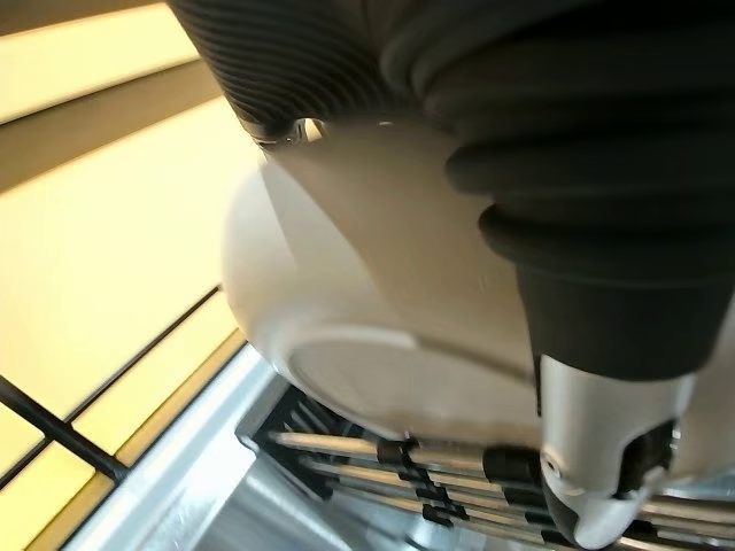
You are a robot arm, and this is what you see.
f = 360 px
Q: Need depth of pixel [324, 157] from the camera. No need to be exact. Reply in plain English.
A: About 9 cm from the camera.
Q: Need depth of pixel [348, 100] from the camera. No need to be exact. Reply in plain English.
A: Approximately 8 cm.
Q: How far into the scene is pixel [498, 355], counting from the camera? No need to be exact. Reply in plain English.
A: About 10 cm.
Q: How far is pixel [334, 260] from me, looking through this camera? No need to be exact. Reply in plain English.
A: About 10 cm.
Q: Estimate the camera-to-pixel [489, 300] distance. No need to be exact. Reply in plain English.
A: Pixel [489, 300] sits about 9 cm away.
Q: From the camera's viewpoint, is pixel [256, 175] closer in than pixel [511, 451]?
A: Yes.
